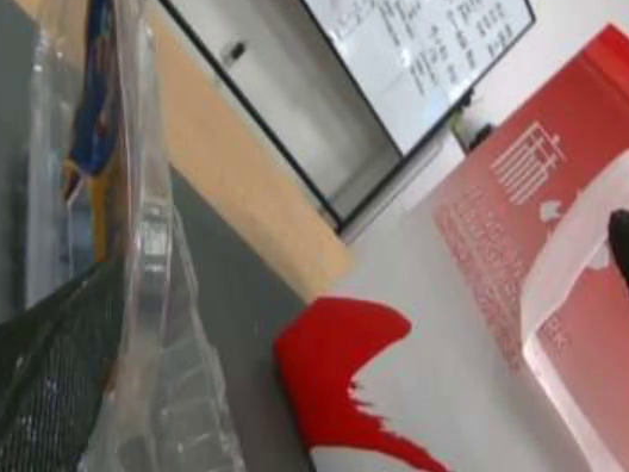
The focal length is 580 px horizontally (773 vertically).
Given 6 meters, is the spot at pixel (443, 134) nearer the camera than that?

yes

Given 0.9 meters, is the spot at pixel (237, 296) nearer the camera than that?

yes

Given 6 meters, is the spot at pixel (284, 151) nearer the camera than that?

yes

Given 1.9 meters, is the spot at pixel (293, 17) nearer the camera than that?

no

Given 0.2 meters, is the spot at pixel (43, 377) nearer the camera than that?

yes

Given 0.2 meters, is the spot at pixel (263, 404) nearer the camera than that?

no

